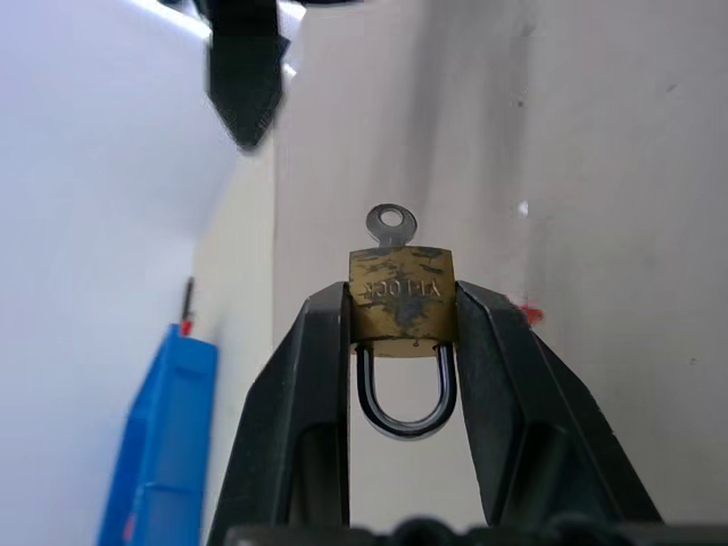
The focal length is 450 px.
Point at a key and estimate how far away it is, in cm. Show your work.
Location: (388, 225)
Endpoints: (366, 225), (416, 225)
Size in the image = 416 - 366 = 50 px
Physical size: about 1.2 cm
Depth = focal length * physical size / size in the image = 450 * 1.2 / 50 = 10.8 cm
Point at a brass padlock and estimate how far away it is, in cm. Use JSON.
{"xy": [403, 306], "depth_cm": 9.0}
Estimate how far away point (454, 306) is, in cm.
9.3
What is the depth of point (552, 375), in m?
0.066
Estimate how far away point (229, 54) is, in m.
0.157
